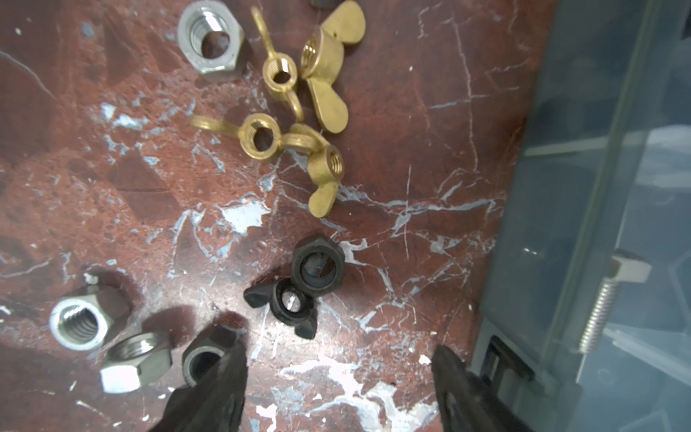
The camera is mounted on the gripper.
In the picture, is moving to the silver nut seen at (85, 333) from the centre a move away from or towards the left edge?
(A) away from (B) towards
B
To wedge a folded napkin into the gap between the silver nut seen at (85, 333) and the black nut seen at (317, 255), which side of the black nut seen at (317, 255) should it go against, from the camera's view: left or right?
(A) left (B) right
A
